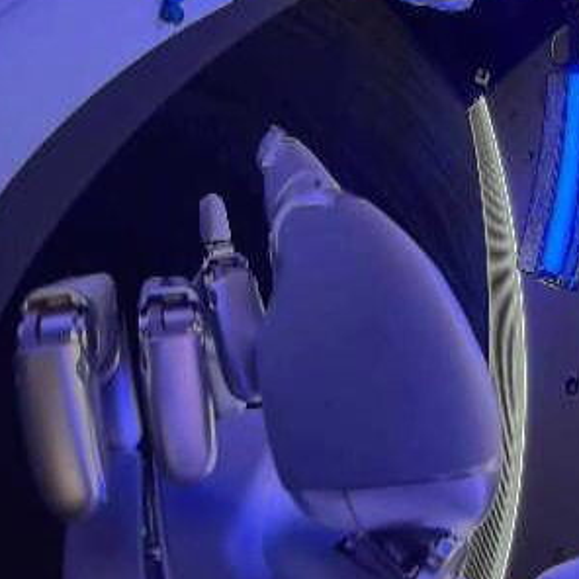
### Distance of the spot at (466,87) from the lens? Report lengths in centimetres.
195.5 cm

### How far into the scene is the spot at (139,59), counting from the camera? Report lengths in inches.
8.3 in

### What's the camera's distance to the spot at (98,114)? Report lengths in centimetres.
20.7 cm

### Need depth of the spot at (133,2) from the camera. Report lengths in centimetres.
14.6 cm

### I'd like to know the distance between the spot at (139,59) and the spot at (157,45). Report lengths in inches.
1.1 in

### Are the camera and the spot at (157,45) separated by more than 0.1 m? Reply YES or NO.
YES

